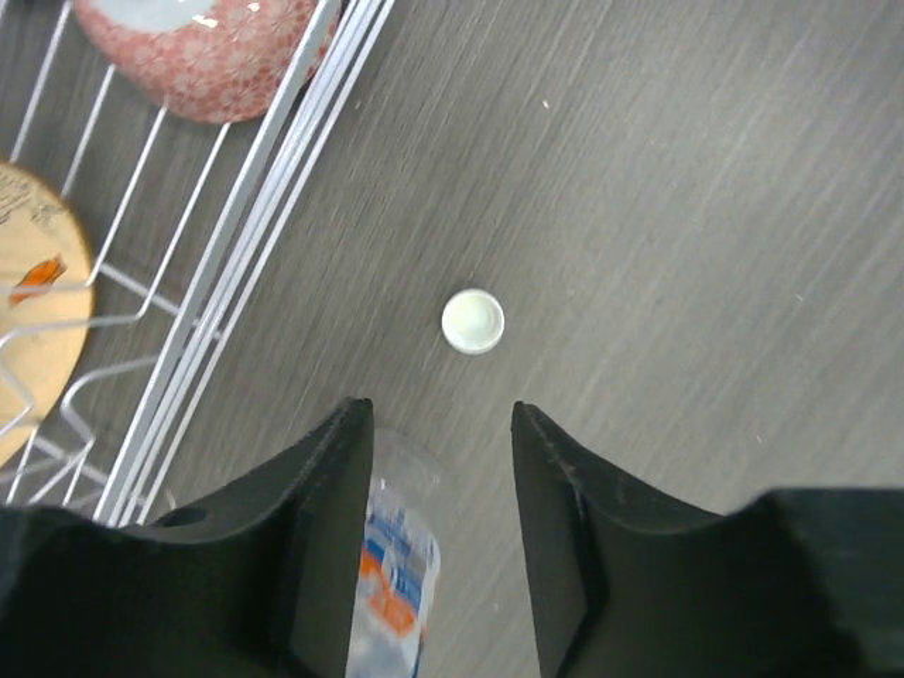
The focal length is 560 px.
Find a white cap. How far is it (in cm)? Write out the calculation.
Location: (472, 314)
Opposite edges: (473, 288), (473, 353)
Apparent size = 353 - 288 = 65 px
Actual size: about 3.2 cm
Depth = focal length * actual size / apparent size = 560 * 3.2 / 65 = 27.6 cm
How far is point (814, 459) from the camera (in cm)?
29.2
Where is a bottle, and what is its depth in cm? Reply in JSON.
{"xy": [400, 550], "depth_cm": 21.7}
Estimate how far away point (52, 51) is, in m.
0.264
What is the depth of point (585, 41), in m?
0.254
